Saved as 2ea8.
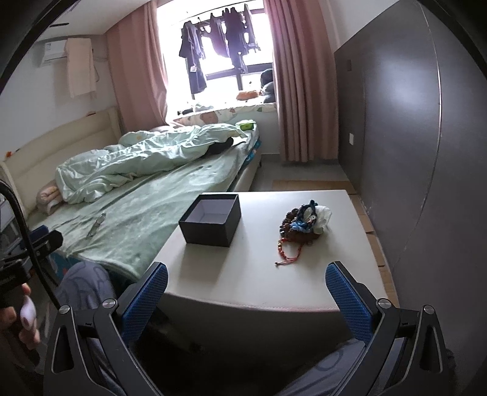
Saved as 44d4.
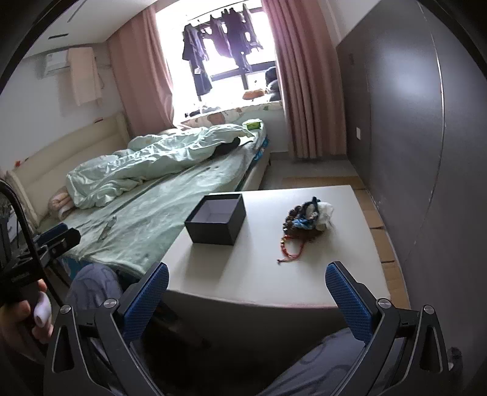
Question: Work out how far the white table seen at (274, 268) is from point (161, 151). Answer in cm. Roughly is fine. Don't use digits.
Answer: one hundred twenty-six centimetres

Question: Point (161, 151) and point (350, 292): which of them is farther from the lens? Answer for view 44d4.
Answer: point (161, 151)

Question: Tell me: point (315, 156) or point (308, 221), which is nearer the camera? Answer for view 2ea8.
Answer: point (308, 221)

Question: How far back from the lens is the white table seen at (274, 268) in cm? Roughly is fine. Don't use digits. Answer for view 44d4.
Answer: thirty centimetres

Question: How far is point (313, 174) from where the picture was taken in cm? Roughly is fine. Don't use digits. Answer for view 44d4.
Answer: one hundred fifty-one centimetres

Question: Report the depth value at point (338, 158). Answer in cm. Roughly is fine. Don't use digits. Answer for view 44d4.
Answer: one hundred sixty-seven centimetres

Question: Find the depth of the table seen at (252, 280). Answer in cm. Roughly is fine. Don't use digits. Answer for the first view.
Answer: twenty-nine centimetres

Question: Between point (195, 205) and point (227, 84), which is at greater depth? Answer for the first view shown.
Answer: point (227, 84)

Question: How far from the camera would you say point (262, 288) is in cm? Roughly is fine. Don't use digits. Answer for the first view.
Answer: twenty-seven centimetres

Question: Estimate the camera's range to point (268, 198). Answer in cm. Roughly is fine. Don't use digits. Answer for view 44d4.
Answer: fifty centimetres

